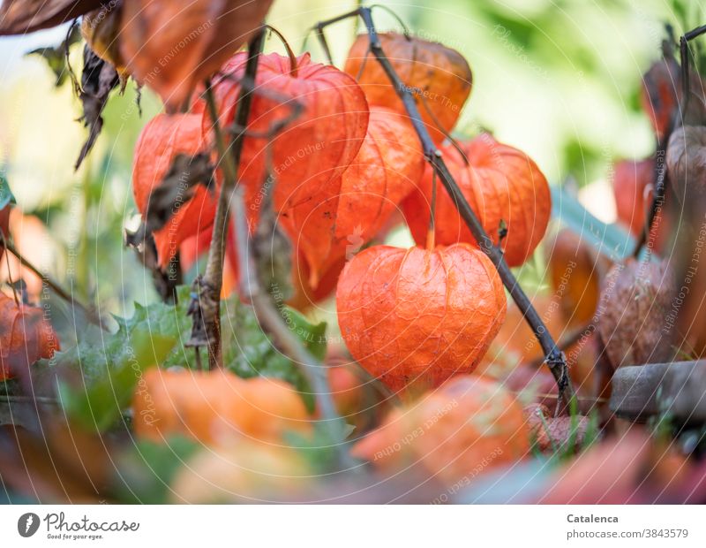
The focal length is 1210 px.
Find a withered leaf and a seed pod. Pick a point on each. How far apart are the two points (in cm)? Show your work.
Withered leaf: at (94, 95), depth ≈ 33.4 cm
Seed pod: at (419, 313), depth ≈ 33.0 cm
Gap across the image ≈ 10.8 cm
Depth gap = 33.4 − 33.0 = 0.4 cm
Straight-line distance = √(gap across the image² + depth gap²) = √(10.8² + 0.4²) = 10.8 cm
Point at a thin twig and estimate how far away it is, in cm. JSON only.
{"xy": [469, 216], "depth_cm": 33.8}
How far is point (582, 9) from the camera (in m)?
0.353
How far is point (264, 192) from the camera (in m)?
0.331
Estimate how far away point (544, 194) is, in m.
0.348
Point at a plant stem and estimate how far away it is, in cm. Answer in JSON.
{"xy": [218, 238], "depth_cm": 33.2}
